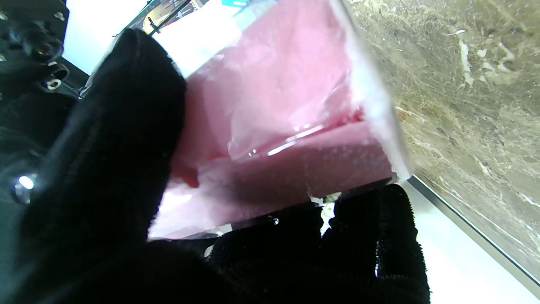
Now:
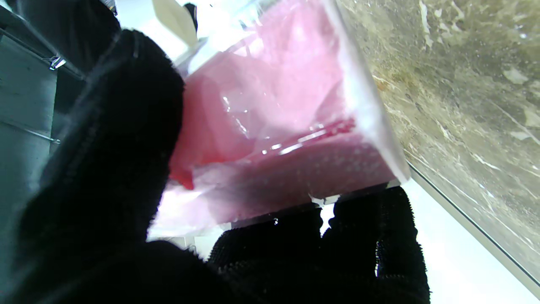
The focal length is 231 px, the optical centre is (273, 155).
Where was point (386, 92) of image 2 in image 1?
[413, 125]
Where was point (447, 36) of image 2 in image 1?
[492, 75]
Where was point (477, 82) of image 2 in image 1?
[528, 122]
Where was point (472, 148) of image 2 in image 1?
[518, 188]
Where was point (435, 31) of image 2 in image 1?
[477, 70]
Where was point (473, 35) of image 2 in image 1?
[524, 75]
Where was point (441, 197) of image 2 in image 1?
[476, 233]
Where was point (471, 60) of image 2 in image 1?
[521, 100]
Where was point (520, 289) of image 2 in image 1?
out of view
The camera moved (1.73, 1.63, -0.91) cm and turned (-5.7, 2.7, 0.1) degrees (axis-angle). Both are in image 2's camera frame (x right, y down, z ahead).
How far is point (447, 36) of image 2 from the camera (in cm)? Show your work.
Match in image 1: (492, 75)
Lens distortion: small
With the camera's turn undone = (492, 75) rotated by (5.7, -2.7, -0.1) degrees = (480, 52)
Disparity in x = 480 − 447 = 33 px
Pixels from centre = 480 − 273 = 207 px
Depth = (focal length × move right − pixels from centre × move ahead) / disparity = (231 × 1.73 − 207 × (-0.91)) / 33 = (399.63 − (-188.37)) / 33 = 588 / 33 = 17.8 cm
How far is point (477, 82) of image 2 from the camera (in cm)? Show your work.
Match in image 1: (528, 122)
Lens distortion: too large to triangulate
Estimated depth ≈ 17.7 cm
